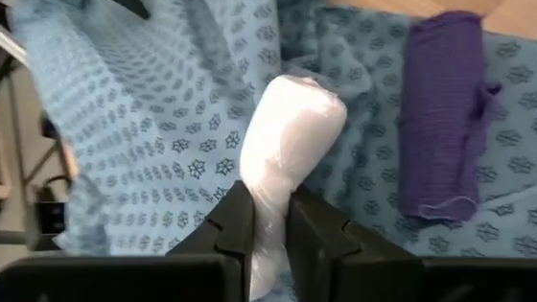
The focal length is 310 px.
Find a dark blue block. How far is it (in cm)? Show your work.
Position in the image: (445, 113)
Endpoints: (441, 222), (457, 11)
Apparent size = sqrt((457 - 441)^2 + (222 - 11)^2) = 212 px
Physical size: about 11.5 cm
Distance = focal length * physical size / apparent size = 310 * 11.5 / 212 = 16.8 cm
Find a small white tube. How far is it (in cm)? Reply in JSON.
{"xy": [287, 148], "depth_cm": 8.7}
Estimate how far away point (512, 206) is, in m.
0.15
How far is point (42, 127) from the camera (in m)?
0.46
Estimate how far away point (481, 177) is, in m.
0.16
